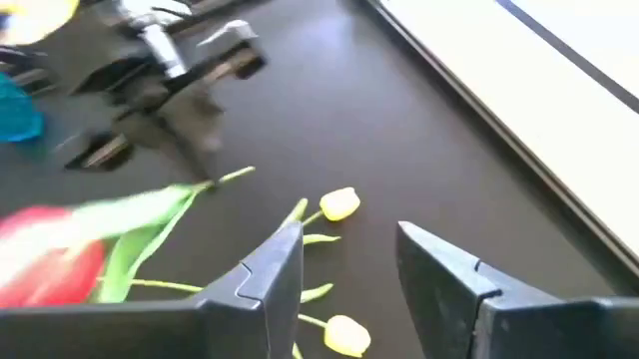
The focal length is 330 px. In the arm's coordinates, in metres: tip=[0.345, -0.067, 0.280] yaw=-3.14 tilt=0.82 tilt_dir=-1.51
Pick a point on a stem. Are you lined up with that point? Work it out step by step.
Stem: pixel (316, 322)
Spot straight below the gripper: (352, 309)
Gap right in the picture ≈ -0.041 m
Gap up in the picture ≈ -0.014 m
Picture right, in the arm's axes = (cos(yaw), sin(yaw)) = (cos(-3.14), sin(-3.14)) = (-1.000, -0.002)
Picture up, in the arm's axes = (-sin(yaw), cos(yaw)) = (0.002, -1.000)
Move = gap right × picture right + gap up × picture up = -0.041 × (-1.000, -0.002) + (-0.014) × (0.002, -1.000) = (0.041, 0.014) m
Goal = tip + move = (0.345, -0.067) + (0.041, 0.014) = (0.386, -0.053) m
Distance to move = √(0.041² + 0.014²) = 0.043 m
Lined up (within 0.02 m)? 0.043 ≥ 0.02, so no
